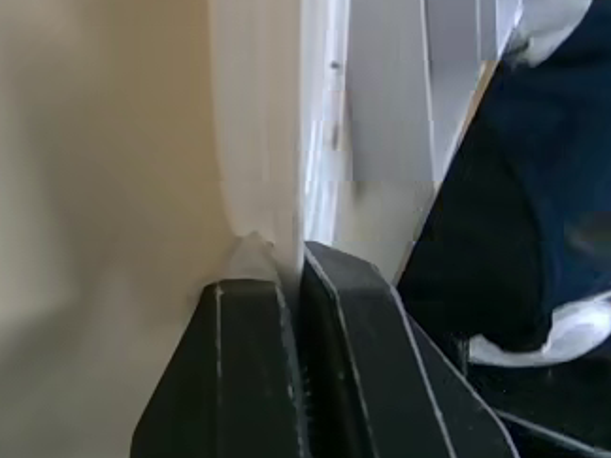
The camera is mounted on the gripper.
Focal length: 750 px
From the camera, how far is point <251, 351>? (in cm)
7
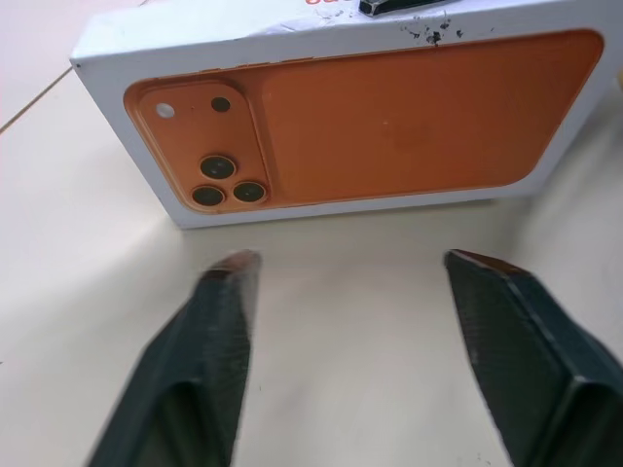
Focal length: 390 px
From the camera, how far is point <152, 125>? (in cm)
14
